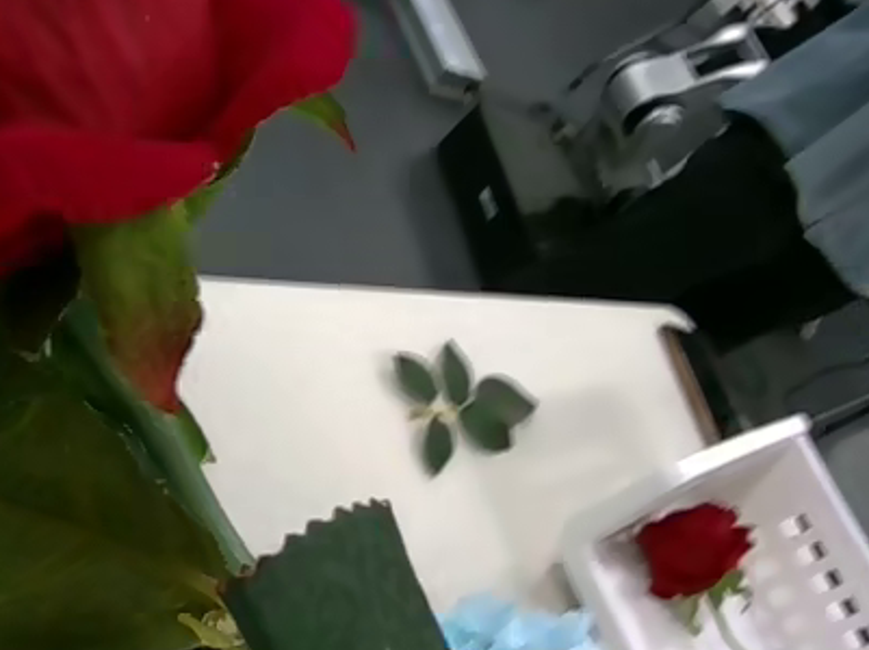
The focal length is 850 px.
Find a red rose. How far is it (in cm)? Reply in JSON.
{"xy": [698, 549], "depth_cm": 62.3}
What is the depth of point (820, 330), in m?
3.468
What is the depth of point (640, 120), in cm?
193.6
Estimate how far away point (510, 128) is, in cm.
230.4
